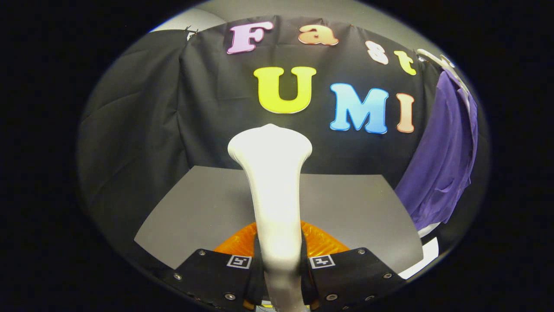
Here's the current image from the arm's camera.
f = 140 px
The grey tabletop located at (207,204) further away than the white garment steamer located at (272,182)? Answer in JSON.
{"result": true}

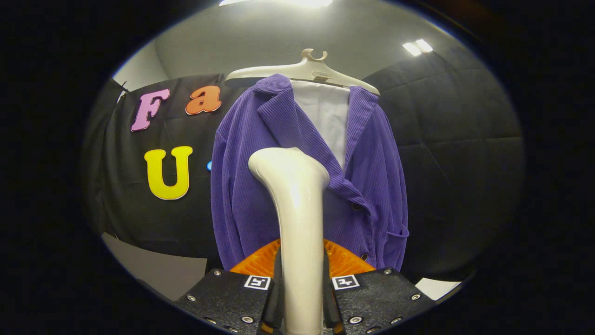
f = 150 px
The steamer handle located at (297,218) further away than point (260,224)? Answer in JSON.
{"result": false}

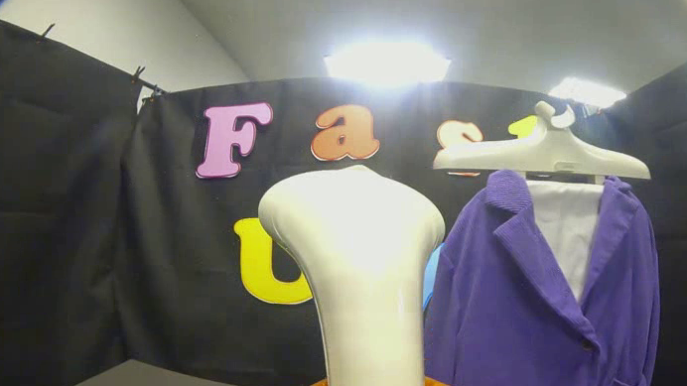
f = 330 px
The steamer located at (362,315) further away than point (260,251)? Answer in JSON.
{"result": false}

